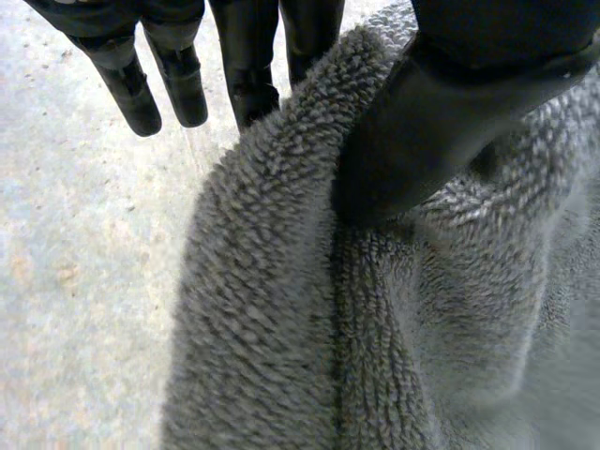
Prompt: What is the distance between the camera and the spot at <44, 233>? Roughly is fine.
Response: From the lens, the spot at <44, 233> is about 56 centimetres away.

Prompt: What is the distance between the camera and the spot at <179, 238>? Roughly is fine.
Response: From the lens, the spot at <179, 238> is about 64 centimetres away.

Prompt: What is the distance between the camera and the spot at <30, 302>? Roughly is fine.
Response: From the lens, the spot at <30, 302> is about 54 centimetres away.

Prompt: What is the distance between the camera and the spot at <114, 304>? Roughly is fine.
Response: From the lens, the spot at <114, 304> is about 58 centimetres away.

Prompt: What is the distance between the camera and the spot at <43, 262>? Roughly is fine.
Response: From the lens, the spot at <43, 262> is about 56 centimetres away.

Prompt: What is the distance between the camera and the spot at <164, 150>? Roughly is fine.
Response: From the lens, the spot at <164, 150> is about 65 centimetres away.

